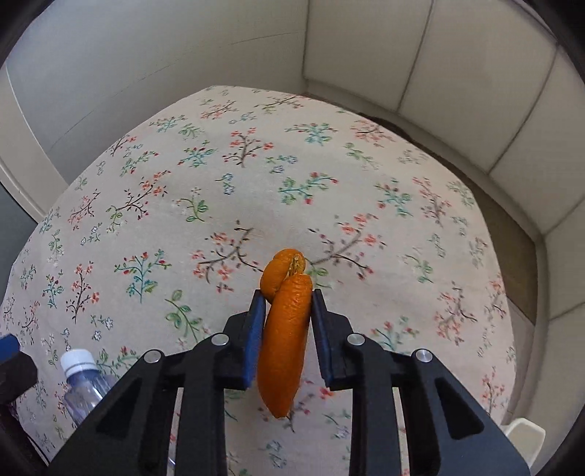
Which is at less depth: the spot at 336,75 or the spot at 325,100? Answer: The spot at 336,75.
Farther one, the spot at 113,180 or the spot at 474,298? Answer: The spot at 113,180, by depth.
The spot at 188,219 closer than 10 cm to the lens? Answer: Nope.
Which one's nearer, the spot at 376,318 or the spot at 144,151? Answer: That would be the spot at 376,318.
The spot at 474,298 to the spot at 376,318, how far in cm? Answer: I'd say 11.7 cm.
